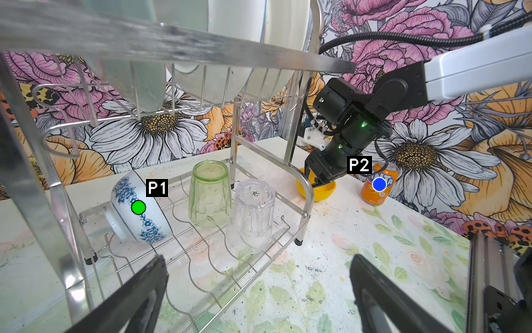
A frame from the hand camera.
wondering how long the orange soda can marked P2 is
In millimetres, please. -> 108mm.
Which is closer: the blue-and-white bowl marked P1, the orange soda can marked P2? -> The blue-and-white bowl.
